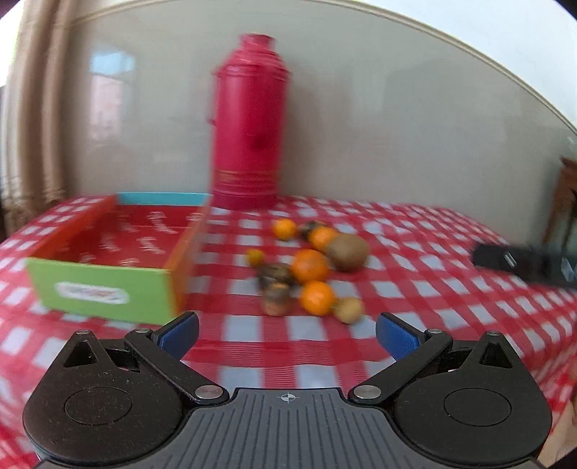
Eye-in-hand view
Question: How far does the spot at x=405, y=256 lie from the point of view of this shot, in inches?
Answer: 15.4 inches

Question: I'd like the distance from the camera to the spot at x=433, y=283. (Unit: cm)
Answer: 32.6 centimeters

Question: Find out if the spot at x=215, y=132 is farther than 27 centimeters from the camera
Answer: Yes

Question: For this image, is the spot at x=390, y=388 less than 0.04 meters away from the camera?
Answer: No

